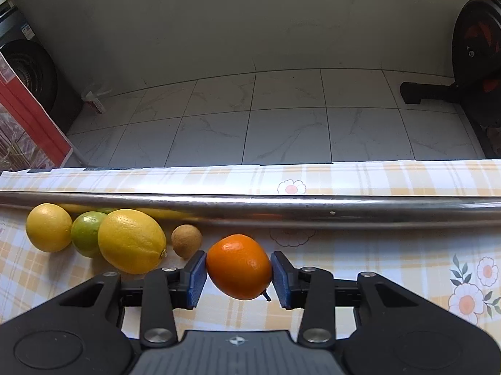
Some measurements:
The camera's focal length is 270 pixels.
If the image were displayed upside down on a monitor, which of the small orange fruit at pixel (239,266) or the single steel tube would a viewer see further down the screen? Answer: the single steel tube
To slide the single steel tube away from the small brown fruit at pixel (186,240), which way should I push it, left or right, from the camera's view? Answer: right
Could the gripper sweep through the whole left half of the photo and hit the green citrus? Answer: yes
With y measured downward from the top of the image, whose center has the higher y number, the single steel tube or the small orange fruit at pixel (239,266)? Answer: the small orange fruit
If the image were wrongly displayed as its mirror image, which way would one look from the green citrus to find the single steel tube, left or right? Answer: left
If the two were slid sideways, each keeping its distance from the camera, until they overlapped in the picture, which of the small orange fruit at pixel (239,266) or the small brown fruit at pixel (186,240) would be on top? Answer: the small orange fruit
